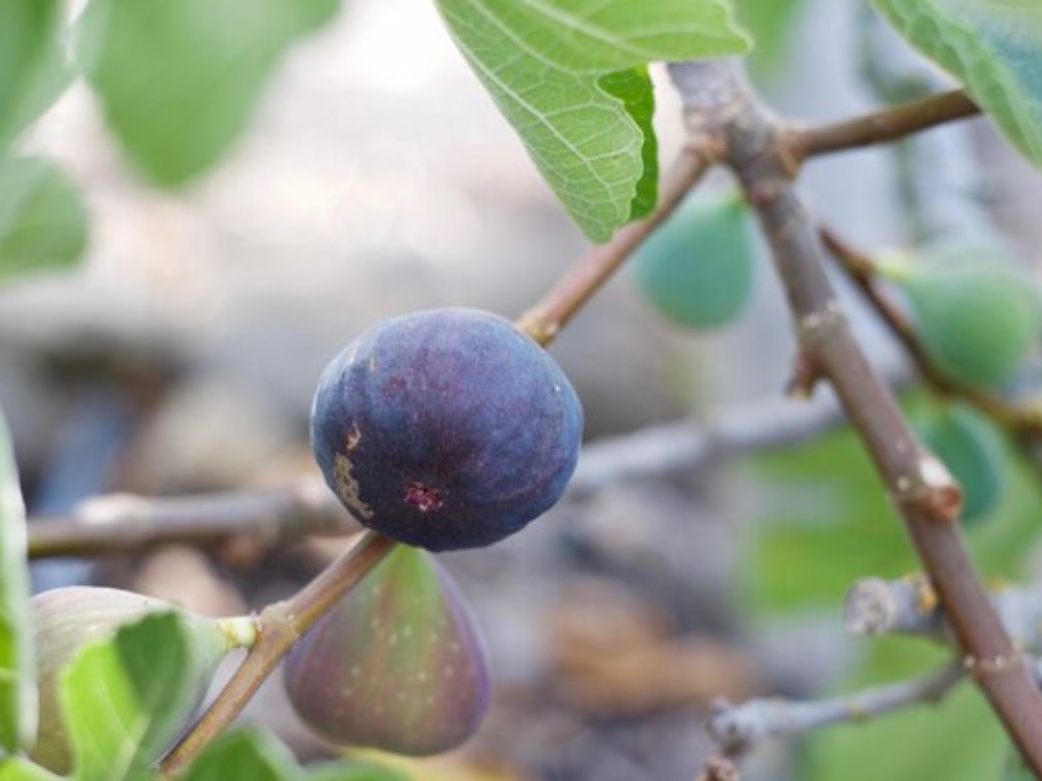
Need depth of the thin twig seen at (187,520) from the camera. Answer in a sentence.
The depth of the thin twig seen at (187,520) is 57.6 centimetres.
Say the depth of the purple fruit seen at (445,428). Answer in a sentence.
From the look of it, the purple fruit seen at (445,428) is 37.7 centimetres from the camera.
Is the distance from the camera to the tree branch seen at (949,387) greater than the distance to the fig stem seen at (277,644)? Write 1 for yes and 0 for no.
1
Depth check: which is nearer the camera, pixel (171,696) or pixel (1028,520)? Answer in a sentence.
Of pixel (1028,520) and pixel (171,696), the one nearer the lens is pixel (171,696).
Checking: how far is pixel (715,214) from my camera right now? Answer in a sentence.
The distance between the lens and pixel (715,214) is 59.0 centimetres.
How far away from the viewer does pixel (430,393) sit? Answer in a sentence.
The photo places pixel (430,393) at a depth of 37.7 centimetres.
